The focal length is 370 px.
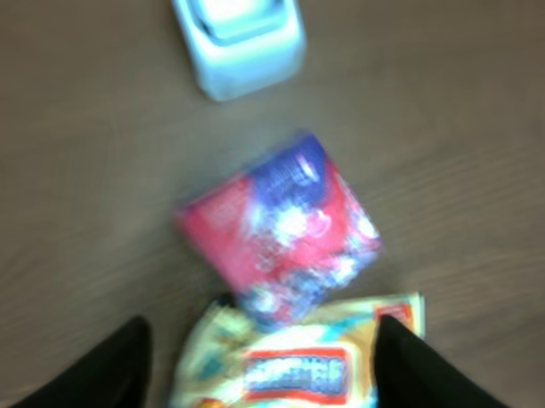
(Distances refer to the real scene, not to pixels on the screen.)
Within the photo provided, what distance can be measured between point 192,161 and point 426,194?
23.4 cm

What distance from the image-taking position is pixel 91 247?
1.084ft

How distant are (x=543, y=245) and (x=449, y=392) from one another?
41.1 cm

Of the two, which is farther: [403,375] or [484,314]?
[484,314]

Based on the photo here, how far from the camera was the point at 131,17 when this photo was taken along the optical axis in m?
0.35

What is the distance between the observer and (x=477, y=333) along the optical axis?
1.220 feet

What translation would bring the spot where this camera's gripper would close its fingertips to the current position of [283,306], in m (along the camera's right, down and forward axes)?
(0.013, 0.043, 0.183)

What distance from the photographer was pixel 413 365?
0.07m

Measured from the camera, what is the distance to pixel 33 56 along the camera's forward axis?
336 millimetres

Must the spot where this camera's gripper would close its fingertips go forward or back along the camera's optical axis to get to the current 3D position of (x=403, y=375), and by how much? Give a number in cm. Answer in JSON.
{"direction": "back", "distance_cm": 1.8}

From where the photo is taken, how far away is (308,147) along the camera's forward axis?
1.020 ft

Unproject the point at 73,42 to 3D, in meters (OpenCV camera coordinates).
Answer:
(-0.190, -0.154, 0.341)

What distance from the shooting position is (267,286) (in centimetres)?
27.9

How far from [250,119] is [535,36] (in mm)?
323

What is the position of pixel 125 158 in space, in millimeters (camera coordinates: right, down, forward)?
(-138, -43, 340)

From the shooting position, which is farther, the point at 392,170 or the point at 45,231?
the point at 392,170

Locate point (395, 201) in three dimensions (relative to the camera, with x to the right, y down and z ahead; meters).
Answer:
(0.122, -0.003, 0.371)

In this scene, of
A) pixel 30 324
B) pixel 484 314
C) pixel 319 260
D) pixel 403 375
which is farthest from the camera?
pixel 484 314

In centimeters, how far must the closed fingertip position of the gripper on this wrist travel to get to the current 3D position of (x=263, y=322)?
20.6

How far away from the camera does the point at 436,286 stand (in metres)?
0.37

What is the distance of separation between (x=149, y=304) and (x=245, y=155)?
0.17m

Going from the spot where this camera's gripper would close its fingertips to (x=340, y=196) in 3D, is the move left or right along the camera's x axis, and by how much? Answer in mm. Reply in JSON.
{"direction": "right", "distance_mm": 59}

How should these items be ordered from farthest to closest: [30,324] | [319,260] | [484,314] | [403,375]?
1. [484,314]
2. [30,324]
3. [319,260]
4. [403,375]

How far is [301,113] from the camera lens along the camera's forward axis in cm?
36.5

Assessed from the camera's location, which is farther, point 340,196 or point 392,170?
point 392,170

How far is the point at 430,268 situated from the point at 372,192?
0.10m

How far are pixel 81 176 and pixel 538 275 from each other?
1.519 ft
